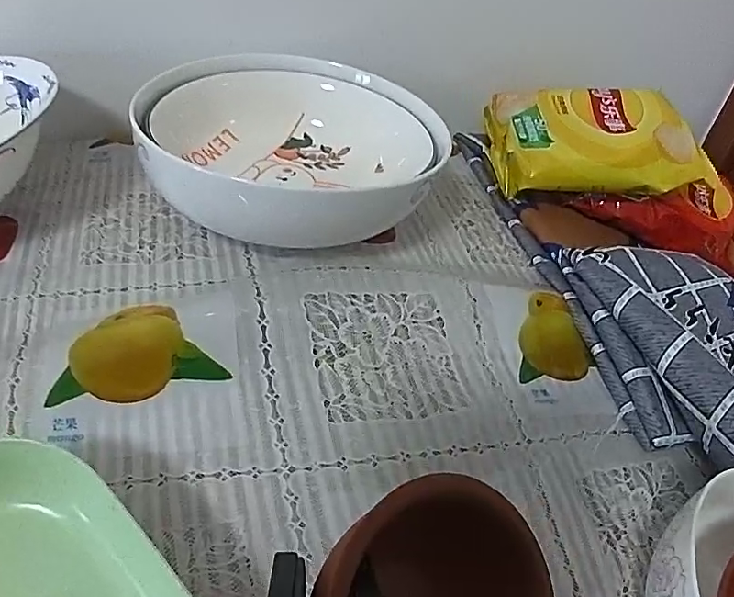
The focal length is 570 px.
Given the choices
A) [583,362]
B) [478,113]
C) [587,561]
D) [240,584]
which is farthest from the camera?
[478,113]

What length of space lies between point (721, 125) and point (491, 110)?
345mm

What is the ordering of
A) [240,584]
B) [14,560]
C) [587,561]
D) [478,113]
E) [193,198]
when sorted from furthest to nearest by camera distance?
[478,113] > [193,198] > [587,561] > [240,584] > [14,560]

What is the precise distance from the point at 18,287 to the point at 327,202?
174mm

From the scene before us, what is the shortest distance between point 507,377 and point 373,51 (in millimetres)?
288

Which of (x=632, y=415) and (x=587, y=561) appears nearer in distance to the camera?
(x=587, y=561)

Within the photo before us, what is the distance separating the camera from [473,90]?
1.593 feet

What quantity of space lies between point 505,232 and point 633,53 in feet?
0.92

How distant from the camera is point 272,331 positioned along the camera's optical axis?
284 millimetres

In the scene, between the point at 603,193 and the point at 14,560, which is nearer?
the point at 14,560

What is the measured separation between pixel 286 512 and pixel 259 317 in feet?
0.35

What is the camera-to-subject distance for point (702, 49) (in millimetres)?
497

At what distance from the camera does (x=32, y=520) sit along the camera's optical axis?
0.17 m

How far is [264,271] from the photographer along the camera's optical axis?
32.0cm

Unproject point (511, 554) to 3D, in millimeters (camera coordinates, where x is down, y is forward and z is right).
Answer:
(59, 121, 35)

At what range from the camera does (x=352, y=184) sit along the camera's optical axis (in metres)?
0.38

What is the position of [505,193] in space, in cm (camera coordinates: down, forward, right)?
(-8.1, 41.2, 10.3)

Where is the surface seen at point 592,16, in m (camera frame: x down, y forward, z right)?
(-0.274, 0.454, 0.210)

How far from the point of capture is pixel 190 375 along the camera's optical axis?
0.25 metres

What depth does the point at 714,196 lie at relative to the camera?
0.44 meters

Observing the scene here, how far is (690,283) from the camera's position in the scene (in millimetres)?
354

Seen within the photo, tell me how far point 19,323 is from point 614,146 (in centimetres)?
41.3

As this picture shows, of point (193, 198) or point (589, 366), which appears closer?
point (193, 198)
